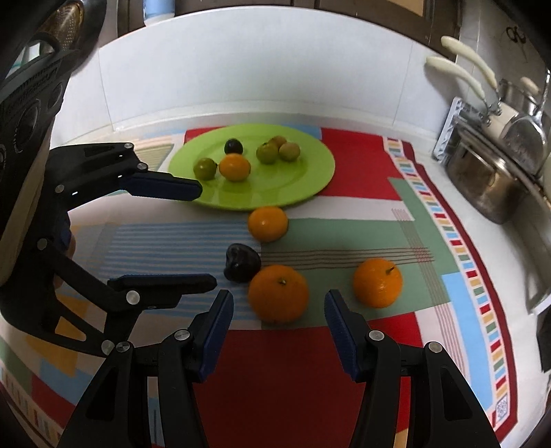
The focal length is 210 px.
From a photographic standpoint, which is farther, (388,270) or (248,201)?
(248,201)

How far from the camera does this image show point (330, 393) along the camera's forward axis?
0.113m

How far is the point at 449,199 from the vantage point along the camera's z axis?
272 mm

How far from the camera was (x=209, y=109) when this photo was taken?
31.6 cm

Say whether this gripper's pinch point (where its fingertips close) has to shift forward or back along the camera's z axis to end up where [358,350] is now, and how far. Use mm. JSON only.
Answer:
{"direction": "back", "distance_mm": 60}

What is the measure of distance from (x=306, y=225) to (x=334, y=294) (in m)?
0.110

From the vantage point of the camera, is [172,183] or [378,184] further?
[378,184]

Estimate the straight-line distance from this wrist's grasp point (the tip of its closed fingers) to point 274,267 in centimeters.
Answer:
2.2

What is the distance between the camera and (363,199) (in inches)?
9.61

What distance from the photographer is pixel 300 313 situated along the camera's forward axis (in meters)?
0.132

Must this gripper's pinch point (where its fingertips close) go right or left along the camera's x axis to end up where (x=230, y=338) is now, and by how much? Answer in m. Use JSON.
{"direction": "left", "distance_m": 0.035}

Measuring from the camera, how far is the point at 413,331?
0.140m

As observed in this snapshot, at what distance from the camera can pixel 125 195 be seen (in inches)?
9.10

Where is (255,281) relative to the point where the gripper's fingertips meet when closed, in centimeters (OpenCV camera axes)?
(-1.6, -0.7, 1.0)

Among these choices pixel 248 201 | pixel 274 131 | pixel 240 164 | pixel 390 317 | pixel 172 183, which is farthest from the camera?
pixel 274 131

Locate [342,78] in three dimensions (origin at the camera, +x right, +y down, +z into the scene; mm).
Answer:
(112, -276, 282)

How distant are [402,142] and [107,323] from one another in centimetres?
48.3

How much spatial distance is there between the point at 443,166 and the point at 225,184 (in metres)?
0.460

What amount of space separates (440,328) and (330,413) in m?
0.124

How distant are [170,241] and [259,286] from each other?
111mm

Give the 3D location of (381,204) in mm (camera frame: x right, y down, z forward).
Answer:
(128, -40, 240)

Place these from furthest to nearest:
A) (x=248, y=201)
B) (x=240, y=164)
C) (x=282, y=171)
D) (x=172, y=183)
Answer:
1. (x=282, y=171)
2. (x=240, y=164)
3. (x=248, y=201)
4. (x=172, y=183)

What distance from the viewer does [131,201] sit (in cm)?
22.5

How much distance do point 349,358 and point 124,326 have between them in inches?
3.92

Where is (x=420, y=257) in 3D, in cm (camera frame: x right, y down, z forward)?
(15.3, 2.2, 19.0)

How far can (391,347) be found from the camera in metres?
0.065

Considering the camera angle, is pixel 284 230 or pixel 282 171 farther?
pixel 282 171
